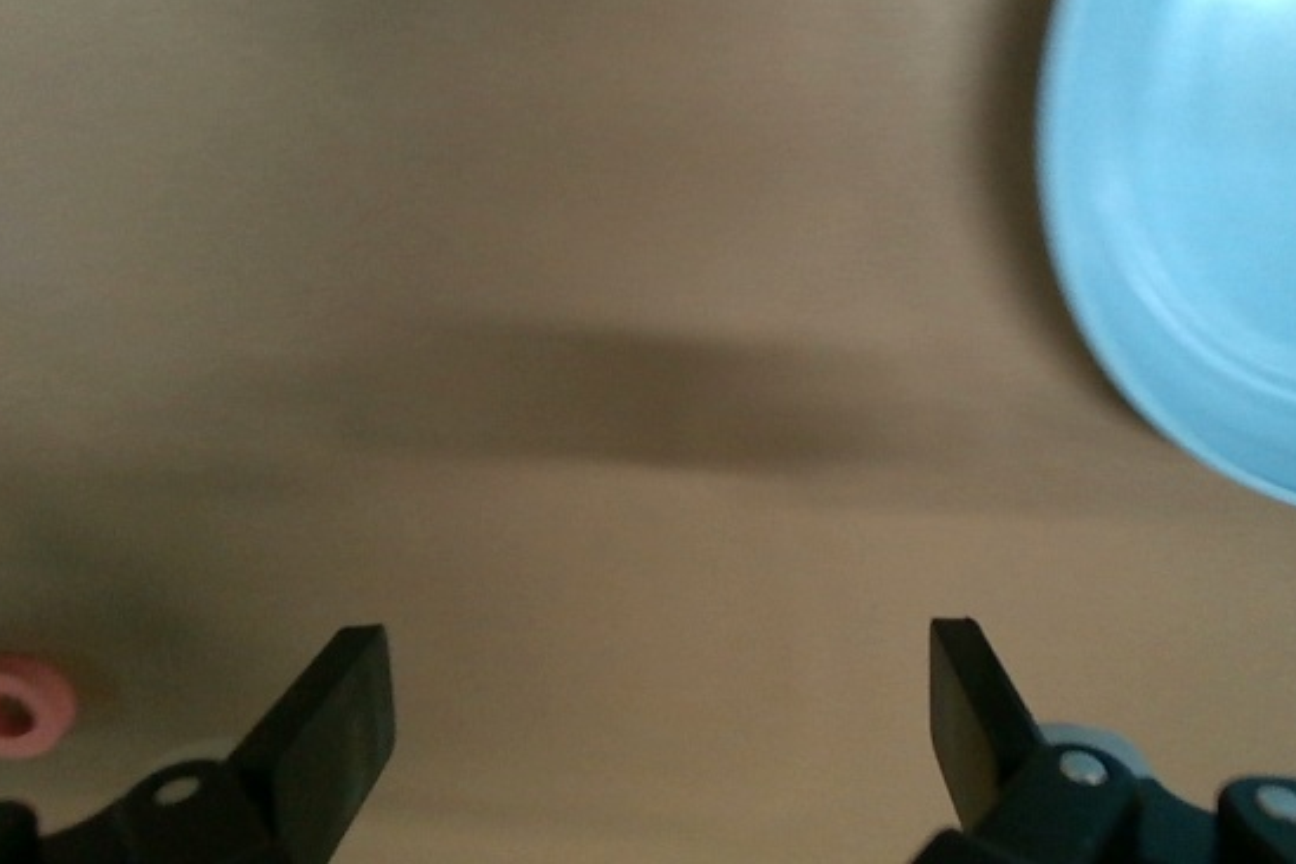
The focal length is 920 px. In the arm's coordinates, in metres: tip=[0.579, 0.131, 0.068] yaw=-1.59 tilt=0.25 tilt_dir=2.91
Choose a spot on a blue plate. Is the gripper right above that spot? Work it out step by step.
Blue plate: pixel (1254, 119)
Spot straight below the gripper: (692, 437)
Offset right in the picture ≈ 0.122 m
Offset up in the picture ≈ 0.081 m
Picture right, in the arm's axes = (cos(yaw), sin(yaw)) = (cos(-1.59), sin(-1.59)) = (-0.019, -1.000)
Picture up, in the arm's axes = (-sin(yaw), cos(yaw)) = (1.000, -0.019)
Move = offset right × picture right + offset up × picture up = 0.122 × (-0.019, -1.000) + 0.081 × (1.000, -0.019) = (0.079, -0.124) m
New position = tip + move = (0.579, 0.131) + (0.079, -0.124) = (0.658, 0.007) m
Length of the move = √(0.079² + (-0.124)²) = 0.147 m
Lined up (within 0.02 m)? 0.147 ≥ 0.02, so no
